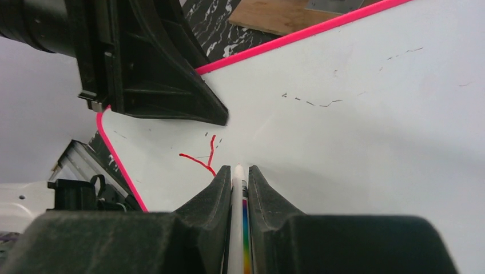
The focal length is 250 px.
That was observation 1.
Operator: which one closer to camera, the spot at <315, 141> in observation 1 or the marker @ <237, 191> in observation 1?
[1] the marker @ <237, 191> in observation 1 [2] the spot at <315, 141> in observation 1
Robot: [1]
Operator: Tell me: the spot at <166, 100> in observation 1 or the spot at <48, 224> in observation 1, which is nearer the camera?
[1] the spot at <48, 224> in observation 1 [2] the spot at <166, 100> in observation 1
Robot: [1]
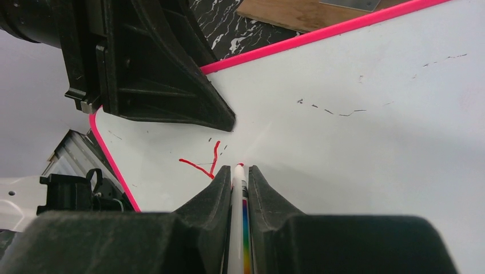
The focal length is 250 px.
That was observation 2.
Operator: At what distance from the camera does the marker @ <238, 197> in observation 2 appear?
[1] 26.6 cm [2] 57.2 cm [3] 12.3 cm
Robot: [3]
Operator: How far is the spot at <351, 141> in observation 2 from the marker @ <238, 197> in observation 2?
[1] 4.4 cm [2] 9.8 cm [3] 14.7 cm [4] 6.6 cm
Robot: [2]
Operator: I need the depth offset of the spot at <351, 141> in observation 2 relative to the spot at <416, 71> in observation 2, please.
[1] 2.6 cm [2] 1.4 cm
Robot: [1]
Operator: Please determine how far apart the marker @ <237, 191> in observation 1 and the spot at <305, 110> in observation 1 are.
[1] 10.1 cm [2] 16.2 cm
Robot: [1]
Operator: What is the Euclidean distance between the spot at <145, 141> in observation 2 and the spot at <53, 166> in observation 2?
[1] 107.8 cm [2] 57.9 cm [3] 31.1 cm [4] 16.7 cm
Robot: [2]
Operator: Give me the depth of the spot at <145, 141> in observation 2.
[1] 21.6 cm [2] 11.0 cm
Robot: [1]
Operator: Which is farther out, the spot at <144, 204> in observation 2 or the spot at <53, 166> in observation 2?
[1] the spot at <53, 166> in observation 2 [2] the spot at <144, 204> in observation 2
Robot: [1]
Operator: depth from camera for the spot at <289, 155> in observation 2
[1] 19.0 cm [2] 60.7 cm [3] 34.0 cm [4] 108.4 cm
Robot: [1]
